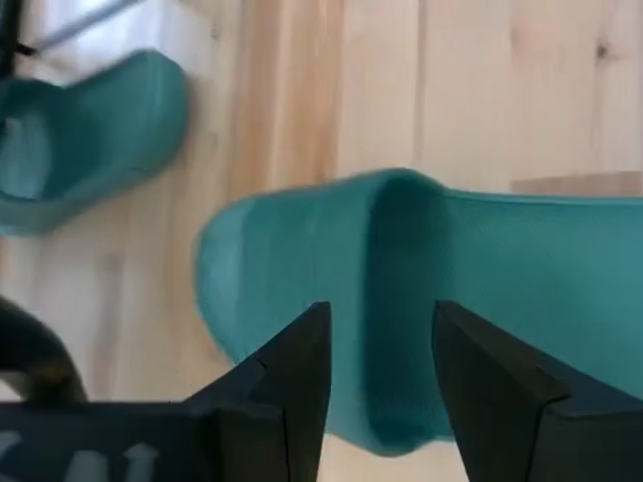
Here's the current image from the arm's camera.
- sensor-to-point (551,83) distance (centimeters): 17.5
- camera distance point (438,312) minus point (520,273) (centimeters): -5.6
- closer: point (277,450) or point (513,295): point (277,450)
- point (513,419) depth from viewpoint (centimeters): 6.3
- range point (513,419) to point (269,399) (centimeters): 3.7
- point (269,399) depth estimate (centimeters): 5.9
